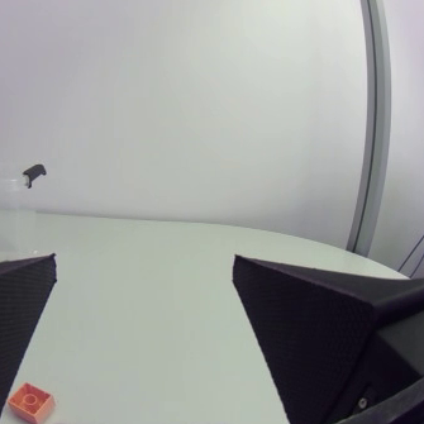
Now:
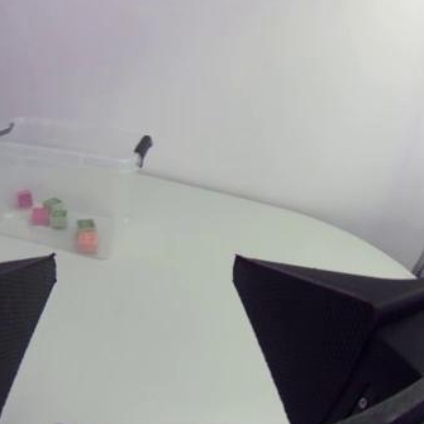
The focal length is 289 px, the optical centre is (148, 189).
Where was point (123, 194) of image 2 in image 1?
[19, 216]
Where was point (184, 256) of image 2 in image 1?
[93, 275]
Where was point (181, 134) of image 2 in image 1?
[84, 168]
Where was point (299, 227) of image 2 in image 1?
[214, 234]
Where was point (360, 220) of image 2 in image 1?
[279, 218]
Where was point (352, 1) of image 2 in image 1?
[233, 13]
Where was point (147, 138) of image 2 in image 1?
[40, 166]
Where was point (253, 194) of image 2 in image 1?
[164, 214]
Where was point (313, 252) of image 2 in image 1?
[231, 253]
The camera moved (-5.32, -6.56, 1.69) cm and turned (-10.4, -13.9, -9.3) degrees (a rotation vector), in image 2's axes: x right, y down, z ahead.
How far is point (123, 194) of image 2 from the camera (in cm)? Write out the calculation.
Match in image 1: (19, 216)
Lens distortion: too large to triangulate
Estimated depth ≈ 41.2 cm
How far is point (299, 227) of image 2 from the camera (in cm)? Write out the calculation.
Match in image 1: (214, 234)
Lens distortion: too large to triangulate
Estimated depth ≈ 64.7 cm
